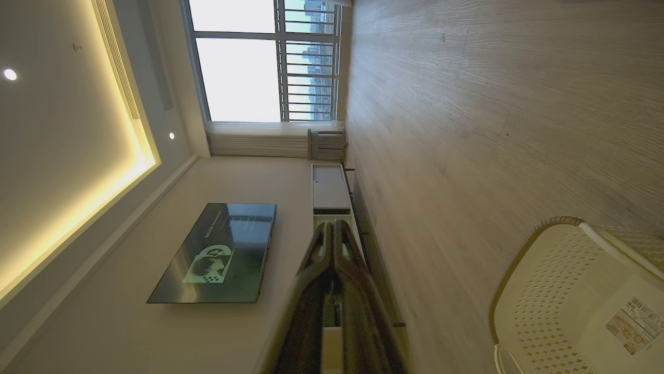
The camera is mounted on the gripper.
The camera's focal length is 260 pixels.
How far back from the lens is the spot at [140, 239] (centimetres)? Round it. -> 255 centimetres
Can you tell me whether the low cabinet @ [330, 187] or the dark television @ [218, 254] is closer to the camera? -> The dark television
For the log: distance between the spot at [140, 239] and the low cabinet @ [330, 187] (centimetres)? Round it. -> 197 centimetres
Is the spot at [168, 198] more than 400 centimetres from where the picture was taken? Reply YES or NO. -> NO
